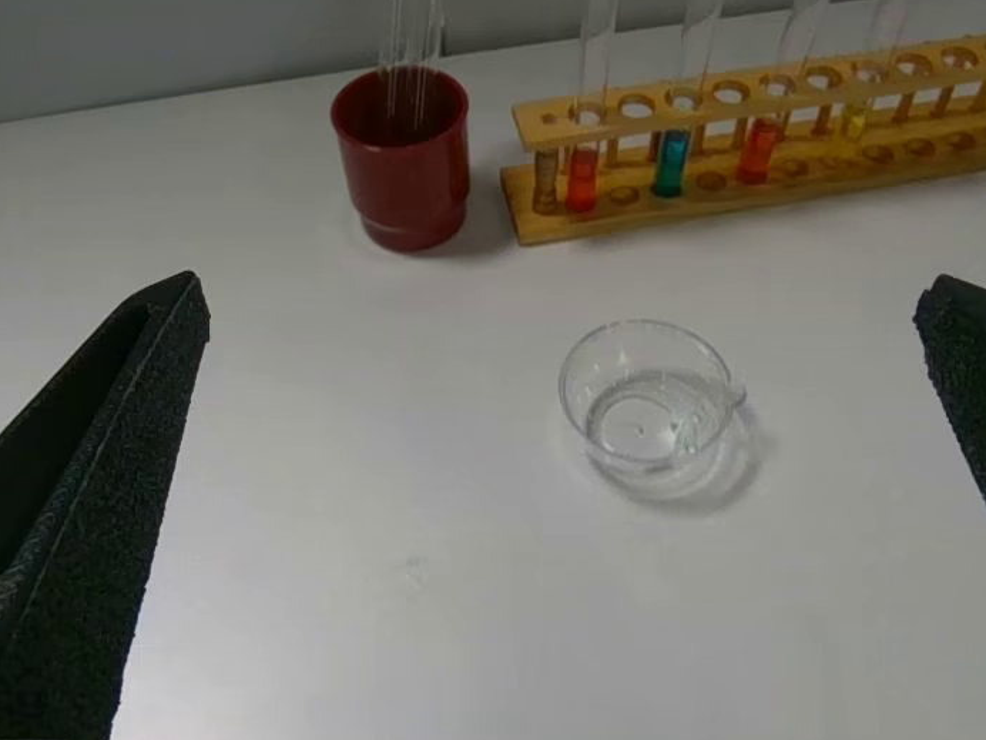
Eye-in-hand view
At its longest, the red cup located at (405, 158) measures roughly 10.9 cm.
The real width of the red cup located at (405, 158) is roughly 7.1 cm.
Given the wooden rack located at (931, 133) and the red cup located at (405, 158), the farther one from the lens is the wooden rack.
